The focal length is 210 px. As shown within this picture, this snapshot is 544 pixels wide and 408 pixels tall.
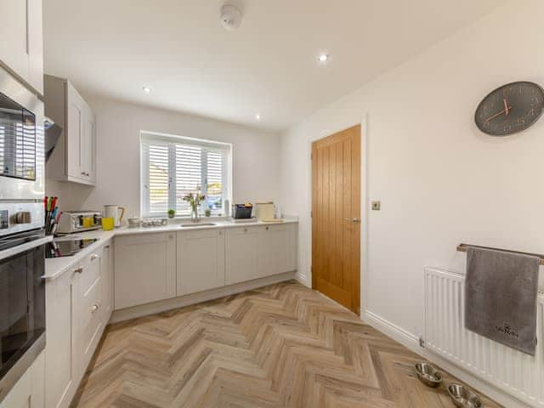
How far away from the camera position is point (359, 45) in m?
1.64

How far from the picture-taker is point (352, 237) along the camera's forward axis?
2363 millimetres

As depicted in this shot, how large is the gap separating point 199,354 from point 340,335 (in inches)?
50.0

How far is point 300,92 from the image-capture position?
2.37m

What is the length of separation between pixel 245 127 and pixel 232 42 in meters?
1.85

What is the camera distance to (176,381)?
1462mm

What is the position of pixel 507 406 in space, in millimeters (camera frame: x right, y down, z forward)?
(1436, 1235, 1269)

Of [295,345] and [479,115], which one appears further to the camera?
[295,345]

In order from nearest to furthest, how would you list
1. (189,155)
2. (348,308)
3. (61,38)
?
1. (61,38)
2. (348,308)
3. (189,155)

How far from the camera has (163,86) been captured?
2230 mm

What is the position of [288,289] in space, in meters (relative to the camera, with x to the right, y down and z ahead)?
(0.24, 1.22, 2.98)

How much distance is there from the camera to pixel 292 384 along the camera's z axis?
1439 mm

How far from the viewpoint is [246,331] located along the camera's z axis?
2.02 meters

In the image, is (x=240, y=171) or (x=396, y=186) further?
(x=240, y=171)

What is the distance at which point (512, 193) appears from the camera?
4.22 ft

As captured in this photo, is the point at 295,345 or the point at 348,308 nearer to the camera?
the point at 295,345

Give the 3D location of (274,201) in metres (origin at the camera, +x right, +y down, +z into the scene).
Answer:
(0.04, -0.05, 3.73)

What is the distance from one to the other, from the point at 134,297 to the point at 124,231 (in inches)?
27.6

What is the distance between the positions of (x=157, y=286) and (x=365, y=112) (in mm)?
2914

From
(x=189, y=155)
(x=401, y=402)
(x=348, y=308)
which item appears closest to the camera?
(x=401, y=402)

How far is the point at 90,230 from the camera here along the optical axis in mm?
2215

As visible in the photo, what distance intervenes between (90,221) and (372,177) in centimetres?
300

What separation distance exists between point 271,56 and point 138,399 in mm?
2665
